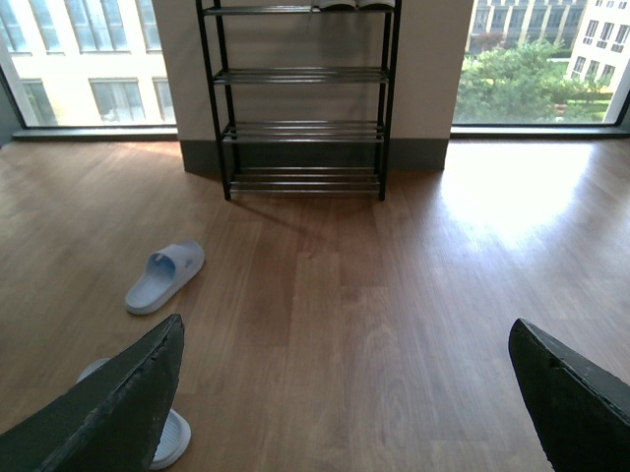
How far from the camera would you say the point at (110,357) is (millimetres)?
roughly 714 millimetres
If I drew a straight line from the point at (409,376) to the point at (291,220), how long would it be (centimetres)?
roughly 57.6 centimetres
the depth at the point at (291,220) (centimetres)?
roughly 112.1 centimetres
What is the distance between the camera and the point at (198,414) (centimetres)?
roughly 62.8 centimetres
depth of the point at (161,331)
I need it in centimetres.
roughly 8.7 centimetres
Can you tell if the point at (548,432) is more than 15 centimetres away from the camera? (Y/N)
N
